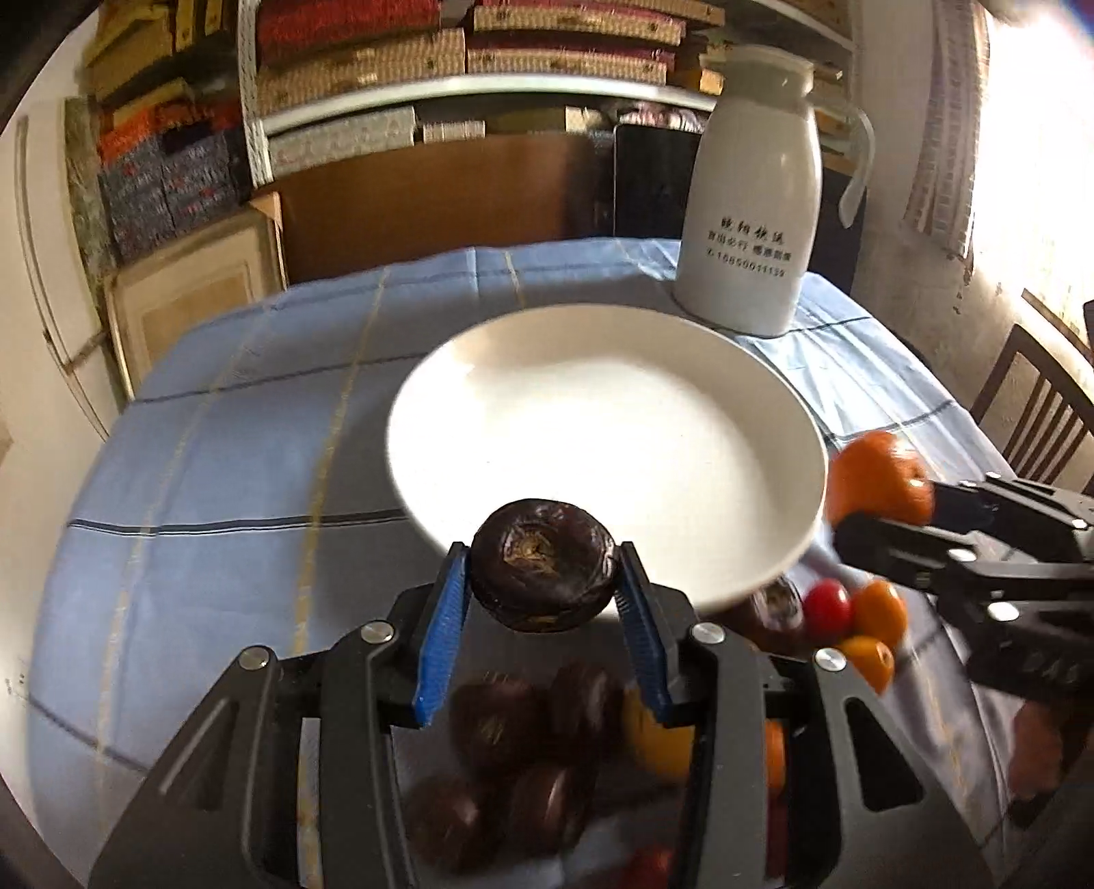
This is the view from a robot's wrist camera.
[request] Would a depth camera at this viewpoint give the white thermos jug a greater depth reading than the dark purple fruit @ (541, 563)?
(1) no
(2) yes
[reply] (2) yes
[request] If a cloth is pulled across the picture starting from the right edge, which gets covered first: the white thermos jug or the dark purple fruit @ (541, 563)?
(1) the white thermos jug
(2) the dark purple fruit
[reply] (1) the white thermos jug
[request] If the camera were level and pointing due south, would the white thermos jug be toward the west or east?
(1) east
(2) west
[reply] (2) west
[request] Would a small pan to the right move the blue checked cloth @ (237, 513) closer to the edge of the picture?
(1) yes
(2) no
[reply] (1) yes
[request] For which would a laser rangefinder at the camera measure a longer light flight time: the white thermos jug or the dark purple fruit @ (541, 563)?
(1) the dark purple fruit
(2) the white thermos jug
[reply] (2) the white thermos jug
